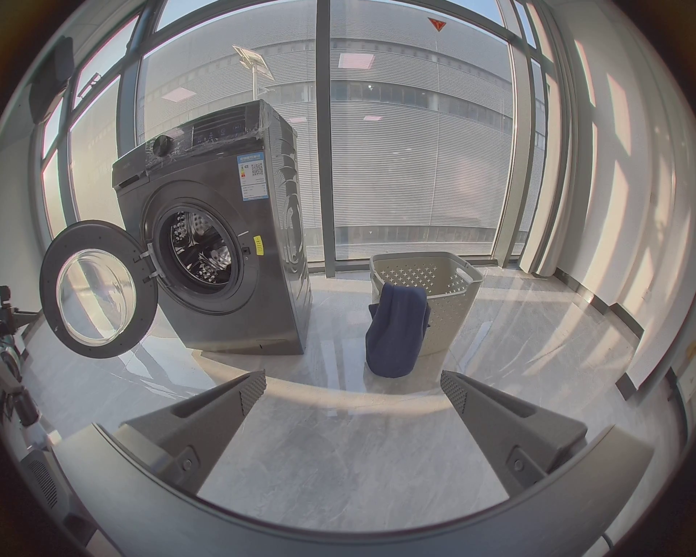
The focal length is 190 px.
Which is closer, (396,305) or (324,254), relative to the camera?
(396,305)

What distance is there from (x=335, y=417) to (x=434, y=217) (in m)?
1.38

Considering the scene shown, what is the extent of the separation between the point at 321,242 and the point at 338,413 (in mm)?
1053

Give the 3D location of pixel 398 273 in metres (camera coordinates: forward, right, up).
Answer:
(0.775, 0.209, 0.019)

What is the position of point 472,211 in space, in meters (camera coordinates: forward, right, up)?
(1.299, 0.995, 0.532)

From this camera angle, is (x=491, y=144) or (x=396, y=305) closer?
(x=396, y=305)

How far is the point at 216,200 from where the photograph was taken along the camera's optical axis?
40.4 centimetres

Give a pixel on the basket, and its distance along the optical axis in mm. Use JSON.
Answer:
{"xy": [431, 290], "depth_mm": 829}

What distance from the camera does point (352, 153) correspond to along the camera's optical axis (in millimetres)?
1034

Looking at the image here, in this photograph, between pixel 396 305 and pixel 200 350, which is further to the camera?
pixel 200 350

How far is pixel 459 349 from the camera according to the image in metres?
0.73

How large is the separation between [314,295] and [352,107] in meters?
1.16

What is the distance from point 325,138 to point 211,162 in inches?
27.96

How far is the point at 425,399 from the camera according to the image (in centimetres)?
55.1

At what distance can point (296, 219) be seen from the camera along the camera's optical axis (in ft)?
2.21

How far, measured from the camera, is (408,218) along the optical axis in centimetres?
129.1

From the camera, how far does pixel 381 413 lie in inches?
20.57

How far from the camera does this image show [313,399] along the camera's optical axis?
0.57 m
